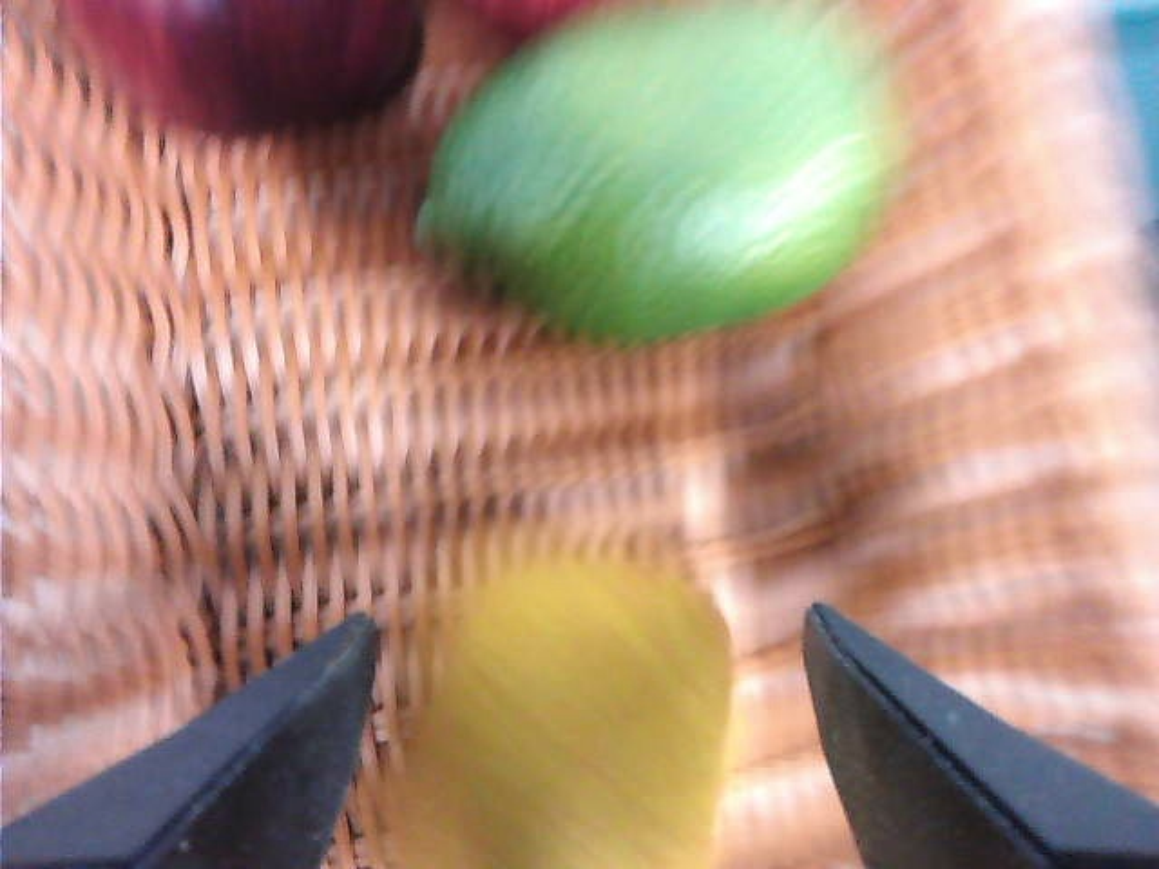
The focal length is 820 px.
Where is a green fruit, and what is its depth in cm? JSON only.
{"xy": [661, 172], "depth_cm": 12.6}
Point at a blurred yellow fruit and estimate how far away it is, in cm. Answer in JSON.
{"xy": [571, 716], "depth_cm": 11.6}
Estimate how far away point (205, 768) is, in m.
0.081
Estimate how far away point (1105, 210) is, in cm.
12.7
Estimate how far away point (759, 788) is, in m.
0.163
